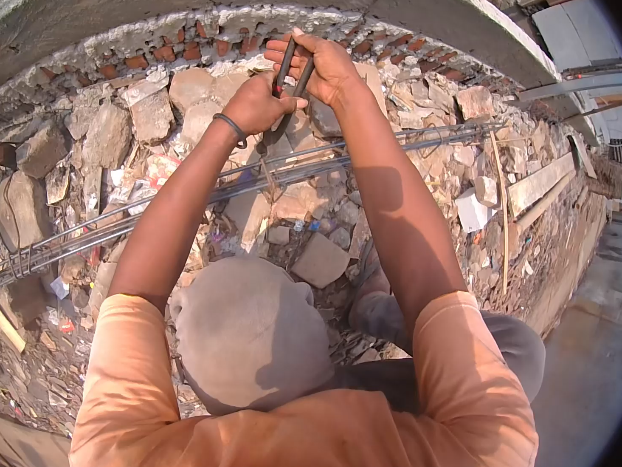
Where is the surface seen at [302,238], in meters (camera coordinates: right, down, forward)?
(-0.019, 0.012, 0.594)

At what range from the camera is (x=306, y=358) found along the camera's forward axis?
0.224 m

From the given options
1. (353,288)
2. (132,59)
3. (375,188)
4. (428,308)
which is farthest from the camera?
(353,288)

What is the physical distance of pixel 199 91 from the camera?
441 mm

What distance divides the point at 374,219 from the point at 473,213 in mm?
549

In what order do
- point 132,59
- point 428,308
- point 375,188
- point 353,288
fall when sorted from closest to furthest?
point 428,308, point 375,188, point 132,59, point 353,288

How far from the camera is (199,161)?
26.5cm

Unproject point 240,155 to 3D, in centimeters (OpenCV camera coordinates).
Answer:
(-14.5, -16.5, 51.5)

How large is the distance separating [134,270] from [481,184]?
0.811 meters

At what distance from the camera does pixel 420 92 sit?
0.632 meters

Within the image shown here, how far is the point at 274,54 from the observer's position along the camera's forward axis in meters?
0.334

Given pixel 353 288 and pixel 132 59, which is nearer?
pixel 132 59

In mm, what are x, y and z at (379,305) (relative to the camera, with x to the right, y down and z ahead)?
(136, 137, 484)

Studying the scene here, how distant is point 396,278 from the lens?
286mm

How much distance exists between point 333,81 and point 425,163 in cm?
47.4

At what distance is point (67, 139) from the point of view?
15.03 inches

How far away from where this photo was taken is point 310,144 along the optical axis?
544 mm

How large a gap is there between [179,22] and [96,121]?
287 millimetres

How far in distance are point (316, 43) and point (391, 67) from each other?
1.468 feet

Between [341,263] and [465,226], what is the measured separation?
44.3cm

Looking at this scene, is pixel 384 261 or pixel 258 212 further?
pixel 258 212

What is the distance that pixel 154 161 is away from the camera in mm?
474

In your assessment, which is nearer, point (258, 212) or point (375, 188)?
point (375, 188)
